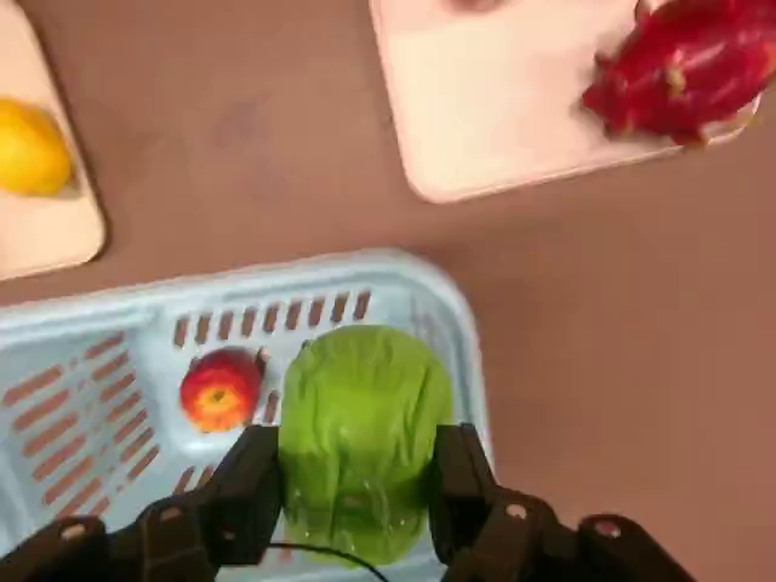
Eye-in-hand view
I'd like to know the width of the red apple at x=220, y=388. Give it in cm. 6.5
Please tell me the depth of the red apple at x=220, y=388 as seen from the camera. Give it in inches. 15.6
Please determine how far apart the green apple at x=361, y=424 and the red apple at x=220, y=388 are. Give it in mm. 309
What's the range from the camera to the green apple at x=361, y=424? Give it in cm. 12.3
